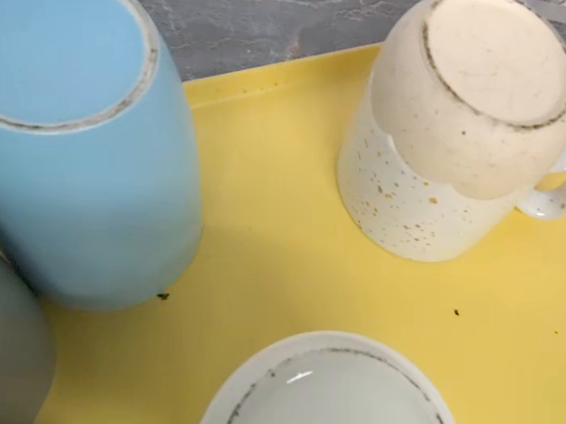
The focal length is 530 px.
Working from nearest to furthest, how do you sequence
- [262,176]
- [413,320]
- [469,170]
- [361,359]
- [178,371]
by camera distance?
1. [361,359]
2. [469,170]
3. [178,371]
4. [413,320]
5. [262,176]

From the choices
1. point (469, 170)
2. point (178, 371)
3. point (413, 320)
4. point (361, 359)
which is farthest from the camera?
point (413, 320)

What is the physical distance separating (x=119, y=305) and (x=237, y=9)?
0.18 metres

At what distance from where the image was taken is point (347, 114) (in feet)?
0.98

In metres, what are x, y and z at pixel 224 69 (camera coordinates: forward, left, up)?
(0.305, 0.030, 0.073)

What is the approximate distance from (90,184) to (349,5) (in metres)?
0.23

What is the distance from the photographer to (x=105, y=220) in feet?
0.58

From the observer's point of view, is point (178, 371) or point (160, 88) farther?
point (178, 371)

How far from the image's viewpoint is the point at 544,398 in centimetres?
24.1

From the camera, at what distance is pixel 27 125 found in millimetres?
151

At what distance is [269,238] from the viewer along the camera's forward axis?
0.26 m

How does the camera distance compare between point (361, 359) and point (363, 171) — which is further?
point (363, 171)

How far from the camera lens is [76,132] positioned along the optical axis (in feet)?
0.50

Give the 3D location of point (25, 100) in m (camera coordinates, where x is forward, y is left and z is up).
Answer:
(0.154, 0.067, 0.027)

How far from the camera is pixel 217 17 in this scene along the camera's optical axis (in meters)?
0.32

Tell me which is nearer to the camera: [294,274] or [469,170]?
[469,170]

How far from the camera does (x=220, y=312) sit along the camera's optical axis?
24.1 cm

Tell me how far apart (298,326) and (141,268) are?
76 millimetres

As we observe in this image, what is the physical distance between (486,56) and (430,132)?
3.7 cm

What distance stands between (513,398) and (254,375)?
0.15 m

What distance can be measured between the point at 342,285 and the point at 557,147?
112 millimetres

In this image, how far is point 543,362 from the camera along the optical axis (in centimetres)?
24.9

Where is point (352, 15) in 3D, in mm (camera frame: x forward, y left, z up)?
(337, -46, 115)
